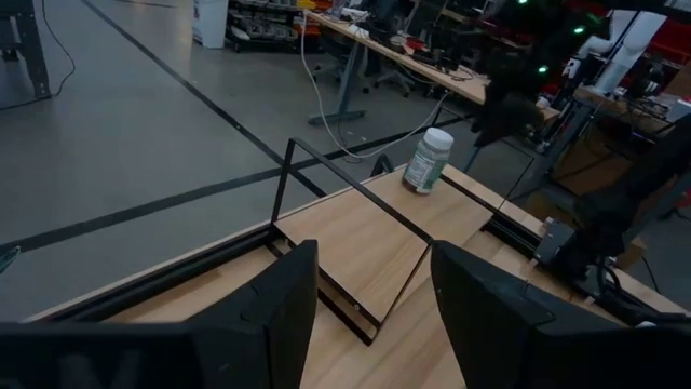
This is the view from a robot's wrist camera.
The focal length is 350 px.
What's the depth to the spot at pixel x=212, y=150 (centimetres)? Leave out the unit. 235.3
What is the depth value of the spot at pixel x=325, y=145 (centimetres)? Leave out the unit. 287.0
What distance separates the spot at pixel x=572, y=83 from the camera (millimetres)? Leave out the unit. 2111
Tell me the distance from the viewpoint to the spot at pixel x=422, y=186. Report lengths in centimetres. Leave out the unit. 65.2
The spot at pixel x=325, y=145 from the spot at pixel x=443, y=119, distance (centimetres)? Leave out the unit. 193.3
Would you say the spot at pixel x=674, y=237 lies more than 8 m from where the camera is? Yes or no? no
